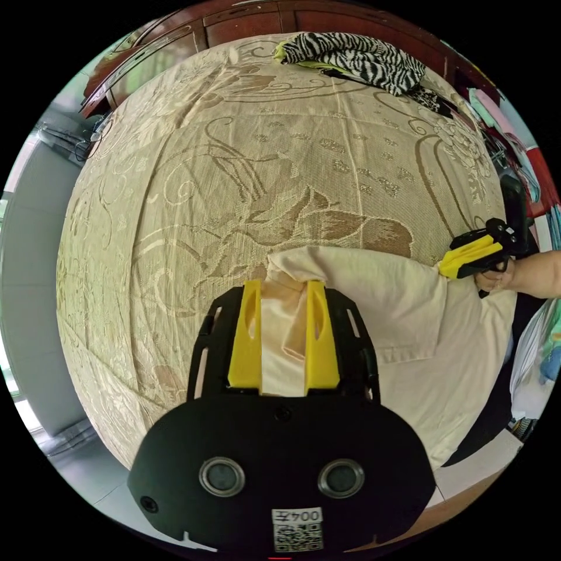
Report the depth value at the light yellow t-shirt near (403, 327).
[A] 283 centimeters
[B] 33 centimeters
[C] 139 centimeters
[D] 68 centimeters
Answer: B
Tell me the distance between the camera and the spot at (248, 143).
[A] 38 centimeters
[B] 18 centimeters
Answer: A
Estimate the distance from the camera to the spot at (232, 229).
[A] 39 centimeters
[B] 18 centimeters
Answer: A
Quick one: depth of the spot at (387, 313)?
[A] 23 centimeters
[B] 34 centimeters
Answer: B
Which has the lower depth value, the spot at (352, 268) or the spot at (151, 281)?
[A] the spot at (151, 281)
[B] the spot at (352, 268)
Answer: B
